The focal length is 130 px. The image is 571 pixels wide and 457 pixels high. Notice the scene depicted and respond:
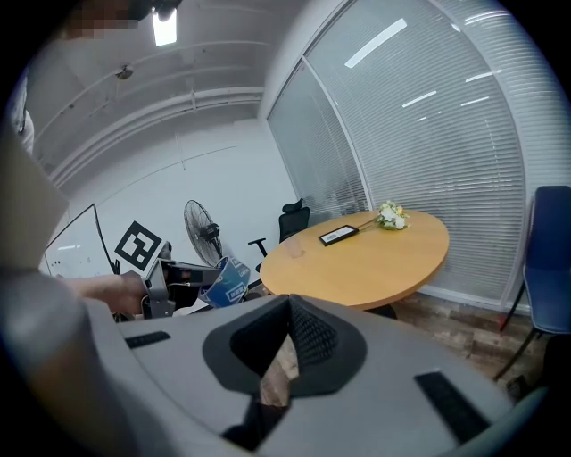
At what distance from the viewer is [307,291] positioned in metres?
0.394

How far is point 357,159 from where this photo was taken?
36.71 inches

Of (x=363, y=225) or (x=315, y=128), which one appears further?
(x=315, y=128)

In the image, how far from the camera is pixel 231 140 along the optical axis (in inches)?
68.02

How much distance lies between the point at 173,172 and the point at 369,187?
2.321 metres

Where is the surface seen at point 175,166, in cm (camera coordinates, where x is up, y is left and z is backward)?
(85.6, 156.4, -145.0)

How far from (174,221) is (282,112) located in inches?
78.21

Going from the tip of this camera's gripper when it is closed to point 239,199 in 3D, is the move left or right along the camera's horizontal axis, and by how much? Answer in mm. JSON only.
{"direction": "left", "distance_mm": 662}

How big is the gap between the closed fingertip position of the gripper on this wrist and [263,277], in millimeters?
520

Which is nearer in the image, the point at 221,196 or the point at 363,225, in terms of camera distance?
the point at 363,225

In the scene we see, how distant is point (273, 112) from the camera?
153.9 centimetres

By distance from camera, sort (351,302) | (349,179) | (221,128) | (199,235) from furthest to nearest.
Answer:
(221,128) → (199,235) → (349,179) → (351,302)

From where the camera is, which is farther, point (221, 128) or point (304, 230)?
point (221, 128)

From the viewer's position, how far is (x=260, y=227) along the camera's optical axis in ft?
6.139

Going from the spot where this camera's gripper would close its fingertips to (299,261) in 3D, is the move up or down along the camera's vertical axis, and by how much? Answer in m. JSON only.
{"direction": "down", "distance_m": 0.103}

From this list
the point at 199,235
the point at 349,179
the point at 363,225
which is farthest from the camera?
the point at 199,235

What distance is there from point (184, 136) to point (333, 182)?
219.0 centimetres

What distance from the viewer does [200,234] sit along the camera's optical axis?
1.338 m

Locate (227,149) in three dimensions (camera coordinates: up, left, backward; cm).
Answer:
(115.0, 89.2, -170.9)

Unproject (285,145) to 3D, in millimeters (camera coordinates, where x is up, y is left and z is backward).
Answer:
(1116, 42, -1664)

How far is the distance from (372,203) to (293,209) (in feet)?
3.300

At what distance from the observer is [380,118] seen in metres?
0.641

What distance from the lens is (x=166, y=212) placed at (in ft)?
4.669

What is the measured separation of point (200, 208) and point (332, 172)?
1.447 m

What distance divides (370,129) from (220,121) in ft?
6.945

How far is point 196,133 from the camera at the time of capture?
1538mm

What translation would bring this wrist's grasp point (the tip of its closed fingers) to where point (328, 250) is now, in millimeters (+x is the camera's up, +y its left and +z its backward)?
(-53, -201, -518)
